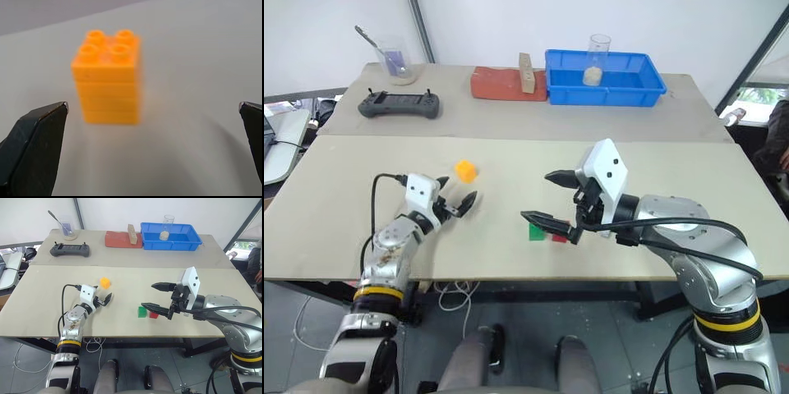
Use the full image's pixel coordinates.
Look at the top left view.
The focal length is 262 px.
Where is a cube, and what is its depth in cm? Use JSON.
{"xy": [106, 77], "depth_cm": 11.9}
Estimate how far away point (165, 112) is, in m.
0.14
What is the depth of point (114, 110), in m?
0.13
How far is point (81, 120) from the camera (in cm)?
14.3
